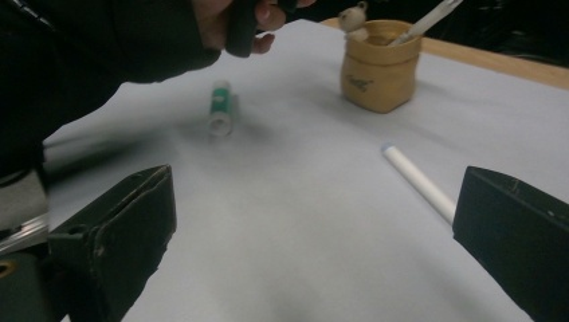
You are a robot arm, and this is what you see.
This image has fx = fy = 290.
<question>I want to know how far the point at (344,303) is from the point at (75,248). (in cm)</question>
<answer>~16 cm.</answer>
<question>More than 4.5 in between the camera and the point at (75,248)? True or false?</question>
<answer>False.</answer>
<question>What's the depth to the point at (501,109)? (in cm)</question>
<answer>~30 cm.</answer>
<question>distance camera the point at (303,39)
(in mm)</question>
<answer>~523 mm.</answer>
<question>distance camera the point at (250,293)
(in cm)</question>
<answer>~19 cm.</answer>
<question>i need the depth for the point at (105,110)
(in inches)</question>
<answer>~17 in.</answer>
